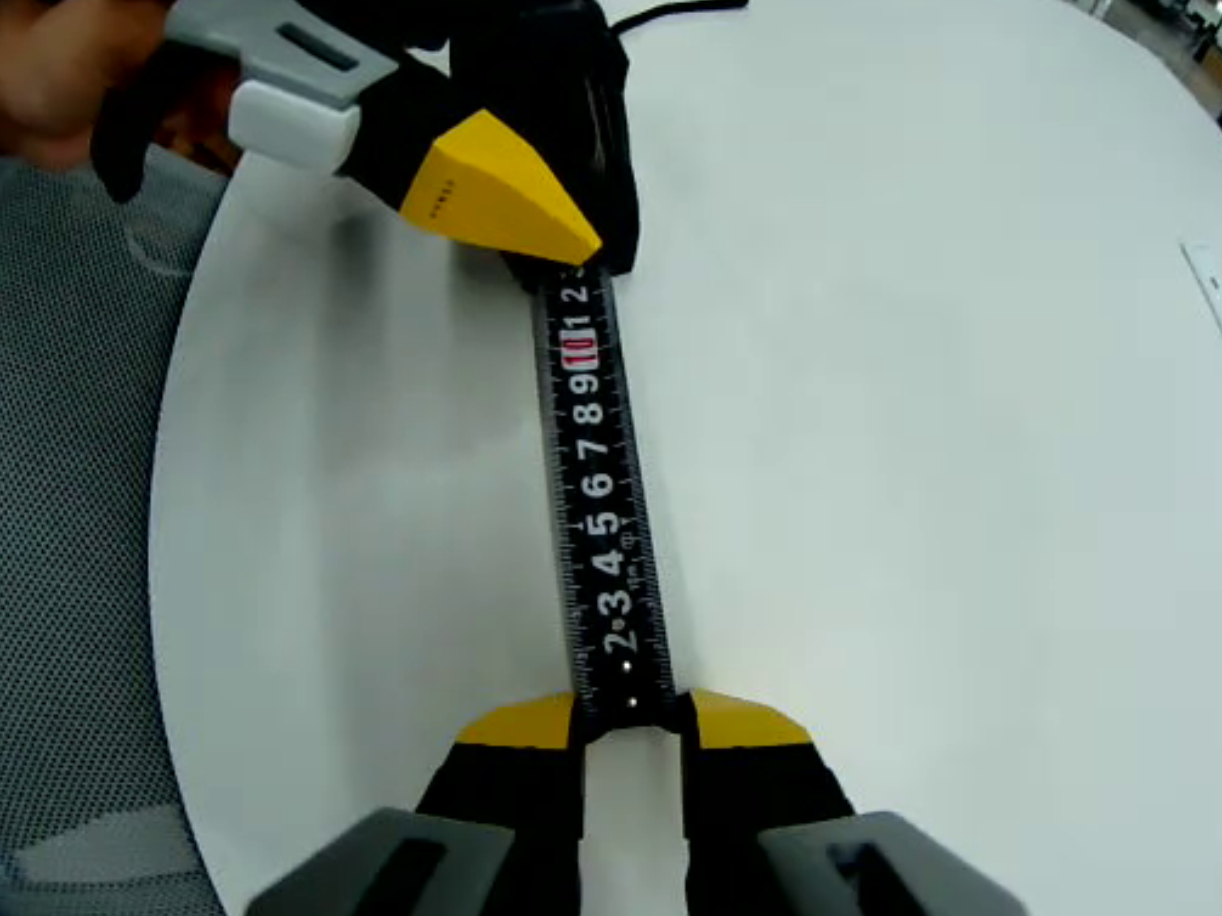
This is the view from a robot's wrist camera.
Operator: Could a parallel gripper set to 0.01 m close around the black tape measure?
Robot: no
